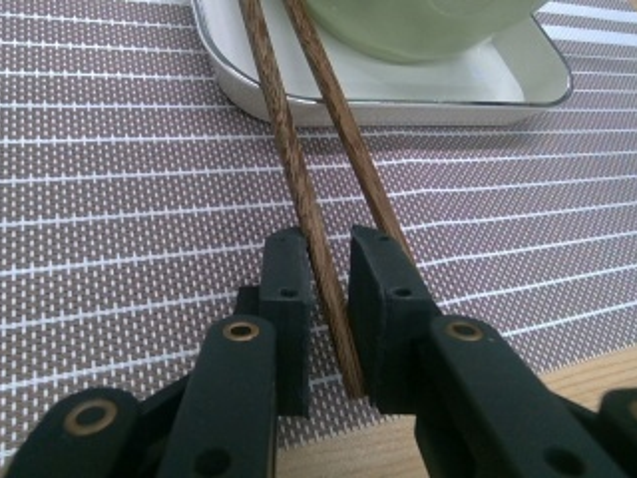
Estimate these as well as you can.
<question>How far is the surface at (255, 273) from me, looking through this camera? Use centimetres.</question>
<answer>11.5 cm</answer>
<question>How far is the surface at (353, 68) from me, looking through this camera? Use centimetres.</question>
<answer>16.5 cm</answer>
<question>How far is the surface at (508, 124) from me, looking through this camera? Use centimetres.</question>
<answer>18.2 cm</answer>
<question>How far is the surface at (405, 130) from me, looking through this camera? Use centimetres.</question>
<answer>16.2 cm</answer>
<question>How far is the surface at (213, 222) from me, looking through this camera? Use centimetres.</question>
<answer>11.8 cm</answer>
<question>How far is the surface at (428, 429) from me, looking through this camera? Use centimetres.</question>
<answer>7.4 cm</answer>
